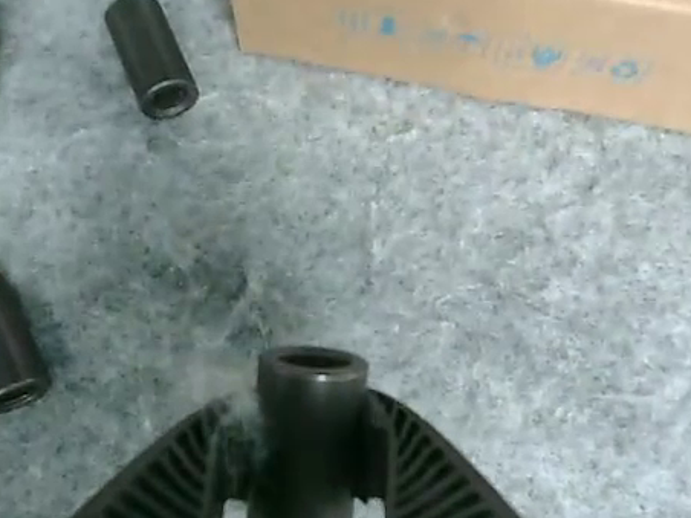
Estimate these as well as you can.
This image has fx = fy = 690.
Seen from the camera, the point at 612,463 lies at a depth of 18 cm.
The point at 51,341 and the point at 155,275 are 3 cm apart.
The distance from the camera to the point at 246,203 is 20 cm.
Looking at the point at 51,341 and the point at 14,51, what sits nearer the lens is the point at 51,341.
